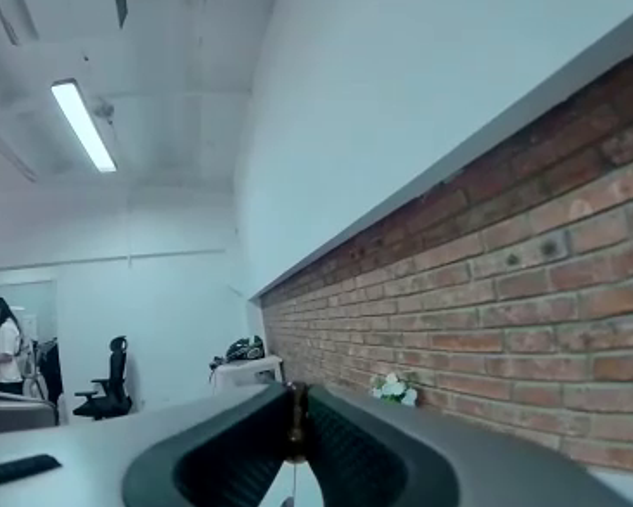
Looking at this photo, what's the depth of the surface at (x=277, y=182)? -> 1.5m.
How long would a straight line from the surface at (x=258, y=371) to the surface at (x=199, y=225) be? -> 2.0m.
I'd like to know the distance between the surface at (x=71, y=412) and the surface at (x=165, y=301). -> 1.9m.
Camera-to-surface at (x=258, y=371) range? -> 2.2m.
